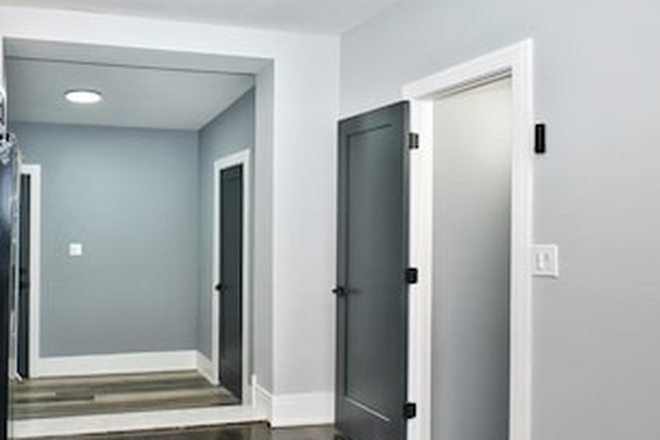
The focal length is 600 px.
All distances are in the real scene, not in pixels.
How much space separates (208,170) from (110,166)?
997 millimetres

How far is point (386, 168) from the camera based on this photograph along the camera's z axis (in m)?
3.64

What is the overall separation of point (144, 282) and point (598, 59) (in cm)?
461

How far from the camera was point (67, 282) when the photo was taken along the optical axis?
5547 mm

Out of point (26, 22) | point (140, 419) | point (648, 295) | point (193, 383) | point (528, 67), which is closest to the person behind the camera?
point (648, 295)

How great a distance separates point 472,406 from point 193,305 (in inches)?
130

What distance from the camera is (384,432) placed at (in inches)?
142

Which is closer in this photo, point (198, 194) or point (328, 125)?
point (328, 125)

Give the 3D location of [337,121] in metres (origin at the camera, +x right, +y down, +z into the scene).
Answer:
(0.02, -0.66, 4.21)

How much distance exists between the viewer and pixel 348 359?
13.0 ft

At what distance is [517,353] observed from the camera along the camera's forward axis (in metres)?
2.77

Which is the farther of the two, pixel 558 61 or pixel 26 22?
pixel 26 22

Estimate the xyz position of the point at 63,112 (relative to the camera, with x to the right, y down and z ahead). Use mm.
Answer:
(-2412, -976, 5109)

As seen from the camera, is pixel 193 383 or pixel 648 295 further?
pixel 193 383

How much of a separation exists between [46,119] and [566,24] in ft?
14.6

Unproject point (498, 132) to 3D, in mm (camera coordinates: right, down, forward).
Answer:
(901, -495, 3733)

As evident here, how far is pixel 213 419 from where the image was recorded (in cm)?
412

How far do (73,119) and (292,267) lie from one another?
2.81 meters

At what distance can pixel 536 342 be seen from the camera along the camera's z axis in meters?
2.70

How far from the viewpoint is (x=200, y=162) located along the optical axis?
6.17 m

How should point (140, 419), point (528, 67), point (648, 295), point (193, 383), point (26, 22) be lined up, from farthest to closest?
point (193, 383)
point (140, 419)
point (26, 22)
point (528, 67)
point (648, 295)

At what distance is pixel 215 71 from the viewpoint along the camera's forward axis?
425cm

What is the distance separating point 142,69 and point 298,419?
262 cm
